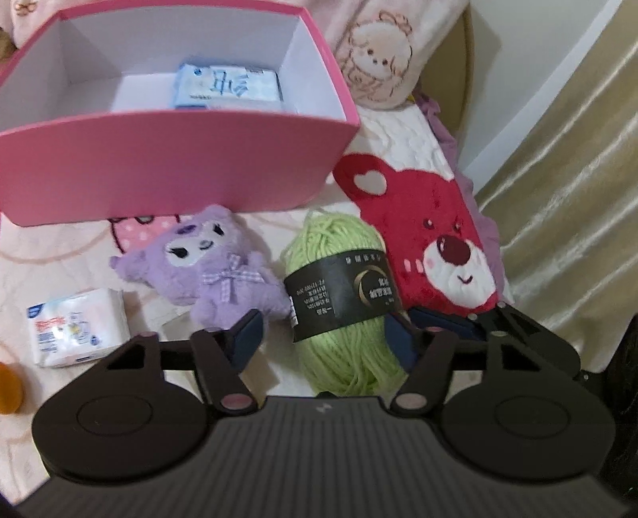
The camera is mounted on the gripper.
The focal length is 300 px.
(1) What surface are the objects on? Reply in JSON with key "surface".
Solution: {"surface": "light-coloured bedding with cartoon designs"}
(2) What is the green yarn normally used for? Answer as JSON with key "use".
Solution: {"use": "knitting or crocheting"}
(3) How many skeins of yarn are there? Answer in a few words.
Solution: Just one
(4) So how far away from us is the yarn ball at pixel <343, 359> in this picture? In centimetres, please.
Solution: 16.2
